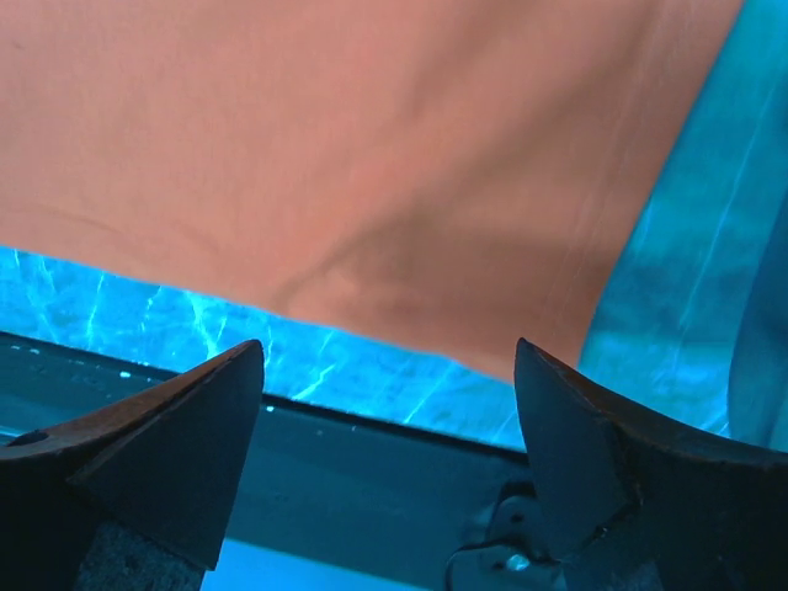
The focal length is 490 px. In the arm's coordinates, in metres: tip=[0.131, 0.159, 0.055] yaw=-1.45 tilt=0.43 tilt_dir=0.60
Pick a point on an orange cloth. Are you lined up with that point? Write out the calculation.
Orange cloth: at (422, 175)
Going straight down, the gripper lands at: (416, 284)
Error right in the image ~ 0.001 m
Error up in the image ~ 0.043 m
Image right, in the arm's axes = (cos(yaw), sin(yaw)) = (cos(-1.45), sin(-1.45)) = (0.121, -0.993)
Image up, in the arm's axes = (-sin(yaw), cos(yaw)) = (0.993, 0.121)
Move = error right * image right + error up * image up = 0.001 * (0.121, -0.993) + 0.043 * (0.993, 0.121) = (0.043, 0.004) m
Target = tip + move = (0.131, 0.159) + (0.043, 0.004) = (0.174, 0.163) m
Distance to move = sqrt(0.043**2 + 0.004**2) = 0.043 m
Lined up (within 0.02 m)? 0.043 >= 0.02, so no
